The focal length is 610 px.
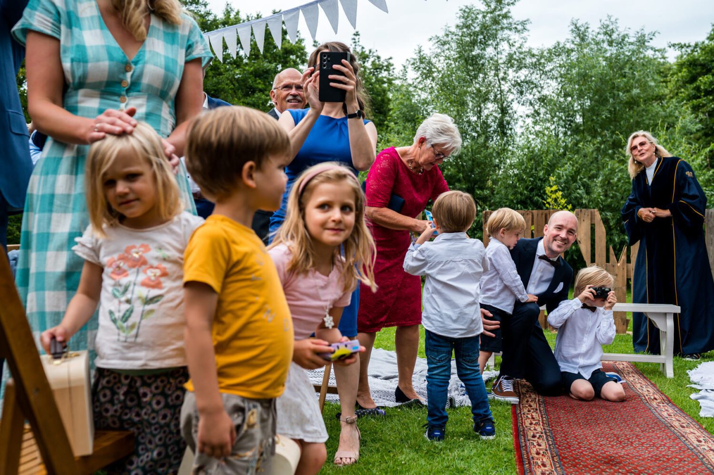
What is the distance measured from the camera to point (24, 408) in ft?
4.51

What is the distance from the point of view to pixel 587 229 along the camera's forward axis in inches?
342

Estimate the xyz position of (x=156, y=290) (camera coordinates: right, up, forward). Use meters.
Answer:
(-0.53, -0.14, 1.63)

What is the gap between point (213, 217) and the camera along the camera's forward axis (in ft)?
5.16

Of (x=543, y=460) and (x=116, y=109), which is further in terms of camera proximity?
(x=543, y=460)

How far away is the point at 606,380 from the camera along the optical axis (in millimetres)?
4738

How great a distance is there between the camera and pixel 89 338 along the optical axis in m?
1.80

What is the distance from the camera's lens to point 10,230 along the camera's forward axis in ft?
34.6

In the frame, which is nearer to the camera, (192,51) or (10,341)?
(10,341)

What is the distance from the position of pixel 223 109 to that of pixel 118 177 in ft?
1.14

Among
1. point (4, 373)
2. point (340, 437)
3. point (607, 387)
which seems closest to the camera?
point (4, 373)

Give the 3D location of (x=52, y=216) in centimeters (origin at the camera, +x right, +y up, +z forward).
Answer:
(-92, 6, 184)

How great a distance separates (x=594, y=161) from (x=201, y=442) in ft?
60.7

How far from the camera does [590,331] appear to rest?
4.92 meters

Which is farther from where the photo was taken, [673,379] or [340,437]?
[673,379]

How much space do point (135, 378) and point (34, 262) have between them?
507mm

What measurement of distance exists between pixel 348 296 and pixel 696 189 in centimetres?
557

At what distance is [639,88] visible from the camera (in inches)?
758

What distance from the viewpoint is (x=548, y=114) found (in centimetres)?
1991

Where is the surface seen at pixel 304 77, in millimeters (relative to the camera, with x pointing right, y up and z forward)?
(-264, 802, 3057)

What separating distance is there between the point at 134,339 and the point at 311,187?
2.54 ft

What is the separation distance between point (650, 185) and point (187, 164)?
6.20 meters

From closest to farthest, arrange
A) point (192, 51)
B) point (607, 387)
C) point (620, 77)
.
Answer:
point (192, 51) → point (607, 387) → point (620, 77)
